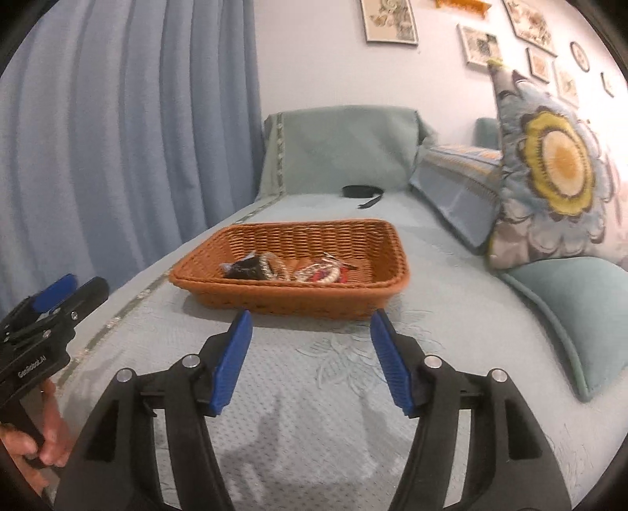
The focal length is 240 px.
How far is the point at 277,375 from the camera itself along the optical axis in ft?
0.666

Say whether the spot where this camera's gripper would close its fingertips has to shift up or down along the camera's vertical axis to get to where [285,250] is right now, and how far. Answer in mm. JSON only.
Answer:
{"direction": "up", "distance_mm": 45}

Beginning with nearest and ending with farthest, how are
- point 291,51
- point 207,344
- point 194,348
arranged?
point 207,344 < point 194,348 < point 291,51

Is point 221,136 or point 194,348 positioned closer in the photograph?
point 194,348

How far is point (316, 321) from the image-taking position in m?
0.271

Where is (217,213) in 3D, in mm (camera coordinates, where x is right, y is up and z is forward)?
(-382, 167, 906)

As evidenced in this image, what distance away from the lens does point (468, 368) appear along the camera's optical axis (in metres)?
0.182

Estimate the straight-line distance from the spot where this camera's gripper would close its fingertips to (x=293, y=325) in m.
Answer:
0.147

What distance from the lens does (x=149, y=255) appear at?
2.048 feet

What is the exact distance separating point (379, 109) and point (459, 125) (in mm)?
511

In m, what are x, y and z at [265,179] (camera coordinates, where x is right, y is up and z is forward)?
(-0.244, 0.386, 1.174)

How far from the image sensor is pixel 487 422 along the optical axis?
1.81 inches

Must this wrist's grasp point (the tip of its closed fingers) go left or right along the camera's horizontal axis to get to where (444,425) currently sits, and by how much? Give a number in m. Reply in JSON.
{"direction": "right", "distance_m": 0.034}

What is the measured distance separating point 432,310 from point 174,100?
2.961 feet

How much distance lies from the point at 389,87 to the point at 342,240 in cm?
117.4

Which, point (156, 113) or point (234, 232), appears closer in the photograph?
point (234, 232)

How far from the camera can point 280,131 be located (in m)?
1.127

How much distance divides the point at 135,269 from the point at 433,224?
0.823m

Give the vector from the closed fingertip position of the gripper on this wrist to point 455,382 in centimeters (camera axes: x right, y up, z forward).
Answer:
(4.5, -0.4, -7.0)

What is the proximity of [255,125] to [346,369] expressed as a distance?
1332mm

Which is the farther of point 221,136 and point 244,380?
point 221,136

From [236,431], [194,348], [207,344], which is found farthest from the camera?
[194,348]

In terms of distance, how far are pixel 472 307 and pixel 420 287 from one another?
82mm

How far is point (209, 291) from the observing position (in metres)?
0.251

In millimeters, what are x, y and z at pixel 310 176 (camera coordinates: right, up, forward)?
(-12, 380, 1129)

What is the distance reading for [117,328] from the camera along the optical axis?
0.864 ft

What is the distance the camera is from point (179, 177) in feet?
2.319
